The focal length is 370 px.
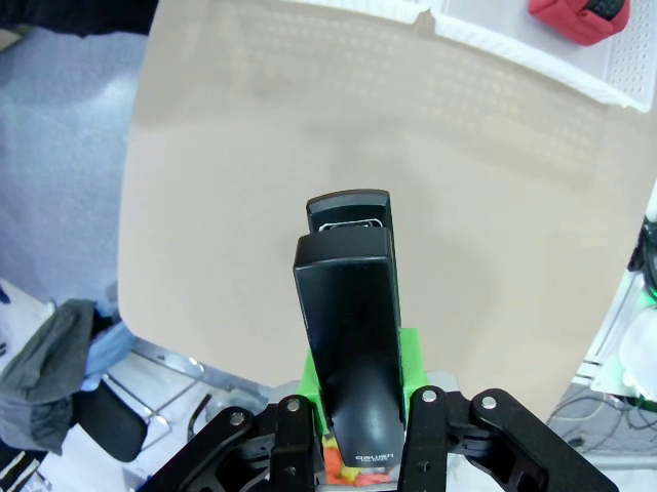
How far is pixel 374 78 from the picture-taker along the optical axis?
326mm

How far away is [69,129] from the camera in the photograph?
1.359 meters

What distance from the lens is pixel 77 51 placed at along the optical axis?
1243 mm

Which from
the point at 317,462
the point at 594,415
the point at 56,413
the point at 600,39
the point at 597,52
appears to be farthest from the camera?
the point at 594,415

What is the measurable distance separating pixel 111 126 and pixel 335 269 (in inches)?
64.16

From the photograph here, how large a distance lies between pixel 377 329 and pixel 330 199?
0.055m

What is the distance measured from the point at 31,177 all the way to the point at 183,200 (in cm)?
180.1

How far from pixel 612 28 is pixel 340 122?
10.81 inches

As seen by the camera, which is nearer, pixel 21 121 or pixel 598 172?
pixel 598 172

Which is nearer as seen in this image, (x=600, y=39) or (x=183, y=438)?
(x=600, y=39)

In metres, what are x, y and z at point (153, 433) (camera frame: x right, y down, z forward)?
(-1.021, 1.048, 1.800)

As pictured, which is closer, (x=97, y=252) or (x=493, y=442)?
(x=493, y=442)

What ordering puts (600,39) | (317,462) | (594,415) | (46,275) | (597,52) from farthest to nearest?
(46,275) → (594,415) → (597,52) → (600,39) → (317,462)

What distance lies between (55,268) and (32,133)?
2.375ft

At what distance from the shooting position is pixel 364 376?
0.112 meters

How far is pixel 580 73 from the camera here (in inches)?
8.98

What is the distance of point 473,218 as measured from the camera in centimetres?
35.1

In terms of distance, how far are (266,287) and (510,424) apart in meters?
0.341

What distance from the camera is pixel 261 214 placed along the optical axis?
381 mm

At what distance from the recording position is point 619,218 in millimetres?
322

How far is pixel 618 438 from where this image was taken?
4.486ft

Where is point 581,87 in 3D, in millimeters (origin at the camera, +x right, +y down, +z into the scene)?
(242, -158, 276)

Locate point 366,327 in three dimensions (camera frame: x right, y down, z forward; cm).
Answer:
(1.0, 2.2, 10.4)
